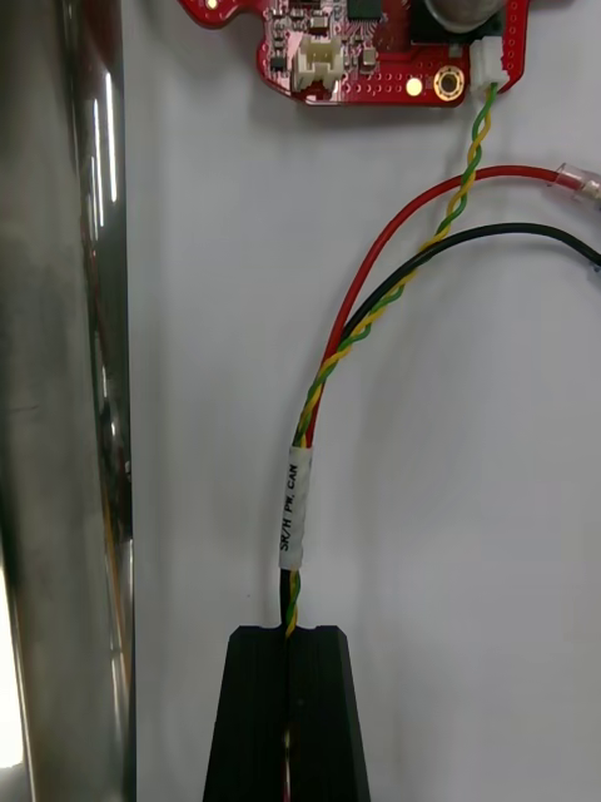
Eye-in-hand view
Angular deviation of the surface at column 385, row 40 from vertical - 82°
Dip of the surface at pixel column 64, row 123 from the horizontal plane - 68°
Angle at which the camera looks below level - 78°
